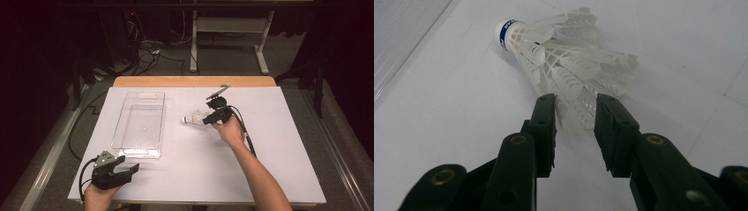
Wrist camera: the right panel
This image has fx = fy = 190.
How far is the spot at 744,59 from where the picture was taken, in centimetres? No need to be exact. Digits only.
14
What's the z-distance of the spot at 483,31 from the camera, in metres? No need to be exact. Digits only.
0.18
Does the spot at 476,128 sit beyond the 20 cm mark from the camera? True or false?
false
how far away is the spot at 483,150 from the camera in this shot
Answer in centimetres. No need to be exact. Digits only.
16
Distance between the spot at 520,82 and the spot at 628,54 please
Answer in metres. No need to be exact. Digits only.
0.09
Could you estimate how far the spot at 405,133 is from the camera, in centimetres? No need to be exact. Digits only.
17
